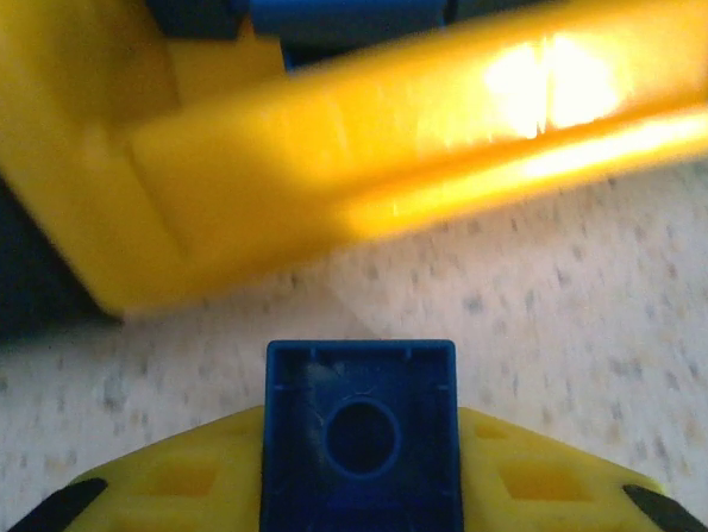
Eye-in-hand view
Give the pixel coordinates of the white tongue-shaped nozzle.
I can't tell, because I don't see any white tongue-shaped nozzle.
Point to the speckled table.
(594,324)
From where this photo was taken, how far away is the point at (552,139)?
7.2 centimetres
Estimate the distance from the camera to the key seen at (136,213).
The camera can't see the key from here.
At which pixel can you see the yellow bin, and how far away, in cm?
(368,157), 6.9 centimetres
